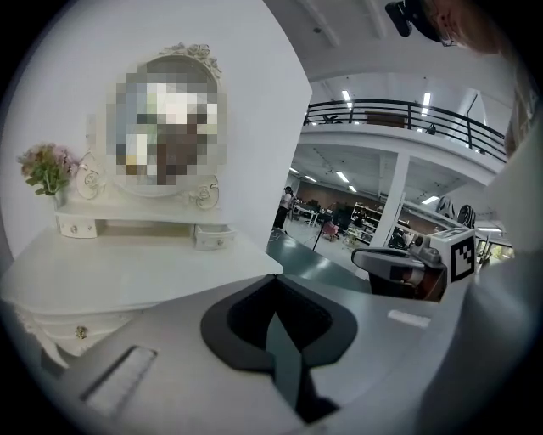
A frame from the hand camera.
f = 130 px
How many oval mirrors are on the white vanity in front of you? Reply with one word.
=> One
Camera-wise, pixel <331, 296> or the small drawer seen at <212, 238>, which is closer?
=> pixel <331, 296>
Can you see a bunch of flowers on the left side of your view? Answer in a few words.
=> Yes, there are flowers.
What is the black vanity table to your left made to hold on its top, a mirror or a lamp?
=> A mirror, but the vanity is white.
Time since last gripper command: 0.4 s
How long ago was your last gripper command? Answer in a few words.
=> 0.4 s ago
